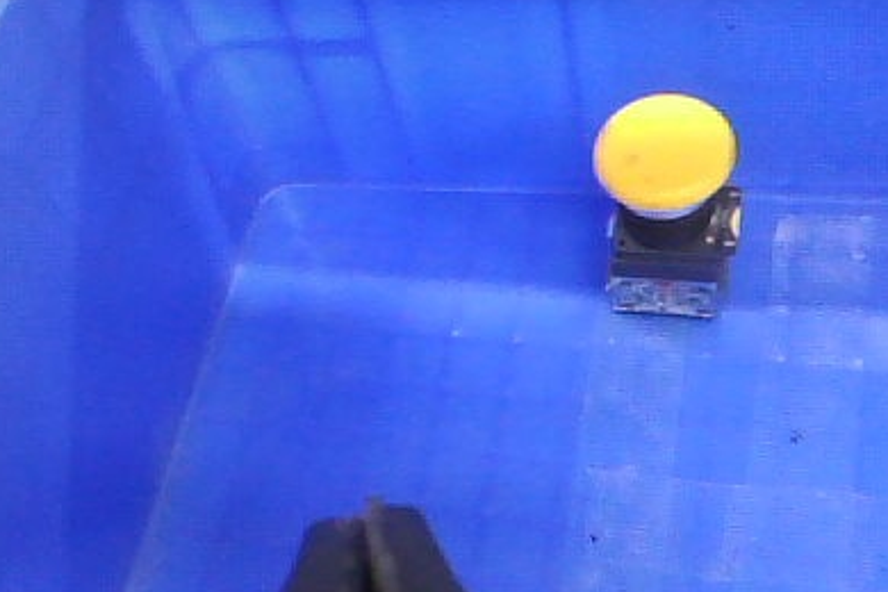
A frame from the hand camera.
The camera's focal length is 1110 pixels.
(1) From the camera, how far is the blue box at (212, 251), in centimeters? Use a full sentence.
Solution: The depth of the blue box at (212, 251) is 39.7 cm.
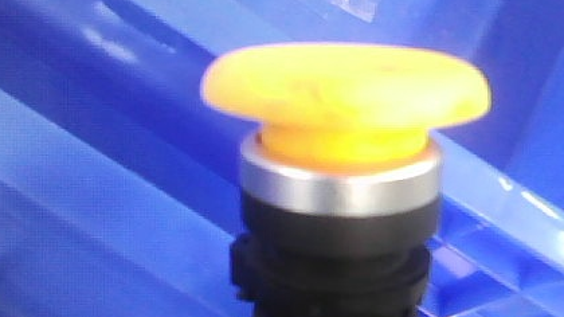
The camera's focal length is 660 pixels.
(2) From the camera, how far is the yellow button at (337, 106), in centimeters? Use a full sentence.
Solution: The depth of the yellow button at (337, 106) is 8.7 cm.
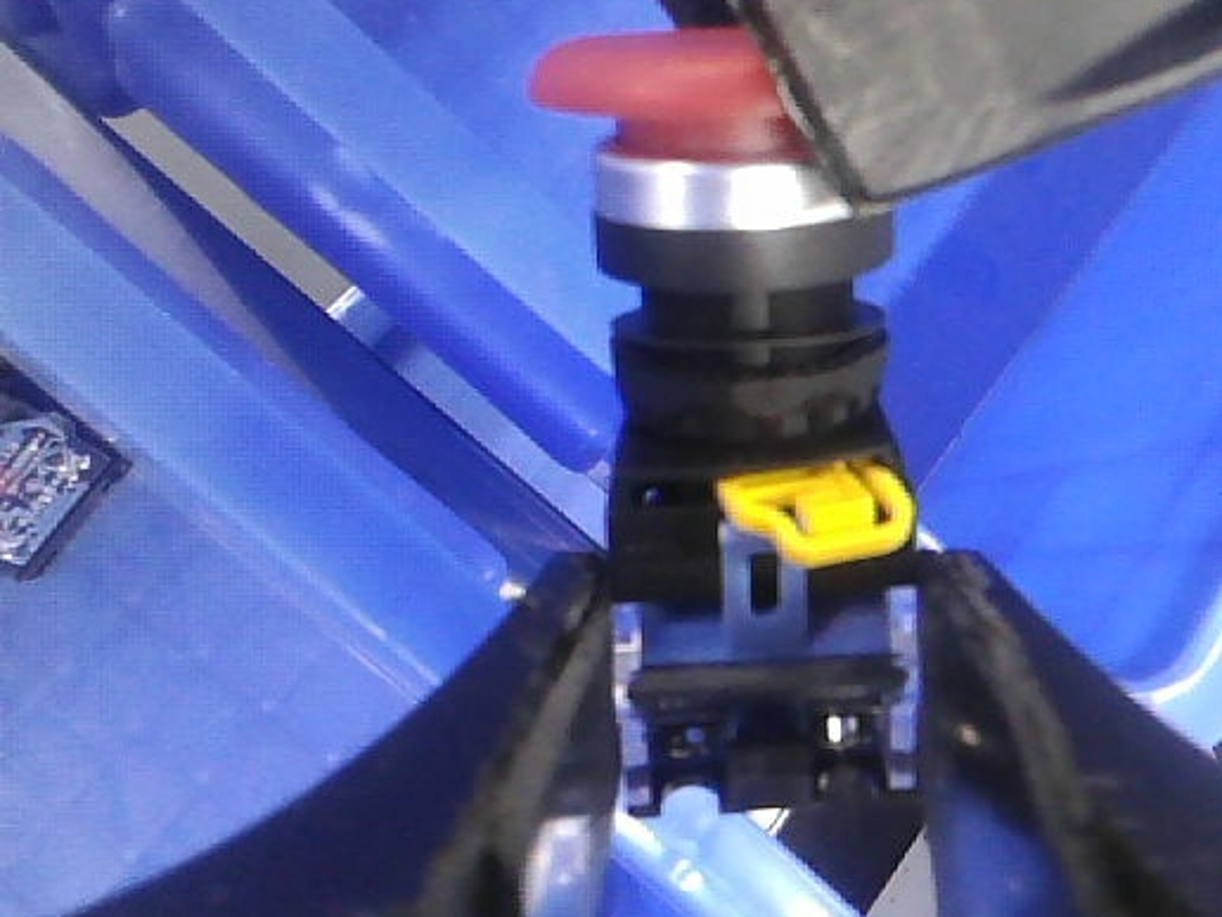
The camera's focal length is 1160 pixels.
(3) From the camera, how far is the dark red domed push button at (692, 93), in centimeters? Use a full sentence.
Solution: The depth of the dark red domed push button at (692, 93) is 10.3 cm.
